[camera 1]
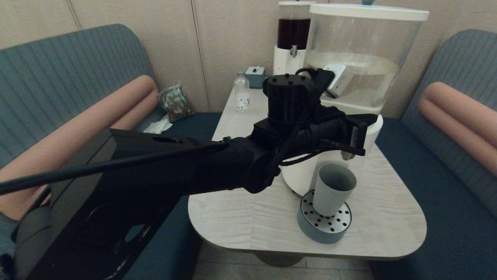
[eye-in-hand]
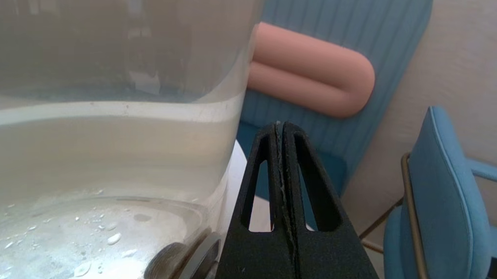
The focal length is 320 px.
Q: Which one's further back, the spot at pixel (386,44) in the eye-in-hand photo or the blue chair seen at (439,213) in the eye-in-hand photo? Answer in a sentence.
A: Of the spot at pixel (386,44) in the eye-in-hand photo and the blue chair seen at (439,213) in the eye-in-hand photo, the one sitting further away is the spot at pixel (386,44) in the eye-in-hand photo.
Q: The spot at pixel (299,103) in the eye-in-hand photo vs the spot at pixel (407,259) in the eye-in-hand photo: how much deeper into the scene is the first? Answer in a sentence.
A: The difference in camera distance, the spot at pixel (299,103) in the eye-in-hand photo minus the spot at pixel (407,259) in the eye-in-hand photo, is 218 mm.
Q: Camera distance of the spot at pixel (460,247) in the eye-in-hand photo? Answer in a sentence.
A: Looking through the camera, the spot at pixel (460,247) in the eye-in-hand photo is about 508 mm away.
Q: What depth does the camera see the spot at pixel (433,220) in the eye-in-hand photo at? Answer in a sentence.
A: The scene depth at the spot at pixel (433,220) in the eye-in-hand photo is 600 mm.
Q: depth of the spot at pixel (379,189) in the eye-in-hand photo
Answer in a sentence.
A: By my estimate, the spot at pixel (379,189) in the eye-in-hand photo is 1023 mm from the camera.
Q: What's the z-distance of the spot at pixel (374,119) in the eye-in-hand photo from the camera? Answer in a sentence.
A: The camera is separated from the spot at pixel (374,119) in the eye-in-hand photo by 879 mm.
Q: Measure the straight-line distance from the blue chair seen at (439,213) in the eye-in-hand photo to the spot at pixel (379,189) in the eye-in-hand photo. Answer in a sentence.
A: From the blue chair seen at (439,213) in the eye-in-hand photo to the spot at pixel (379,189) in the eye-in-hand photo it is 449 mm.
